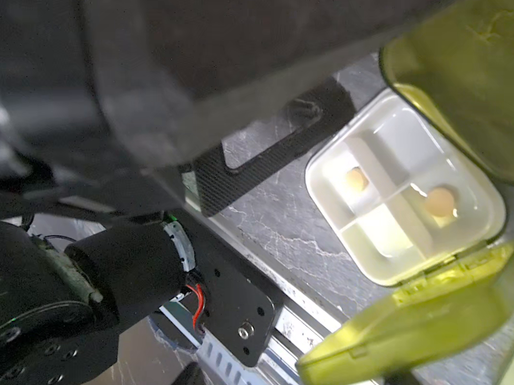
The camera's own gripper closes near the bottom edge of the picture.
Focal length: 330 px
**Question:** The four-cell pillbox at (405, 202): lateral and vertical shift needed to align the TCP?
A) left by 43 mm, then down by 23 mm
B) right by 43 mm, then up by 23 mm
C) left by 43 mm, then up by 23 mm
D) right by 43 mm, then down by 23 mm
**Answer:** B) right by 43 mm, then up by 23 mm

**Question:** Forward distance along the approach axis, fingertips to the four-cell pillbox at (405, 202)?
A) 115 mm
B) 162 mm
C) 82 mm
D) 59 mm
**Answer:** D) 59 mm

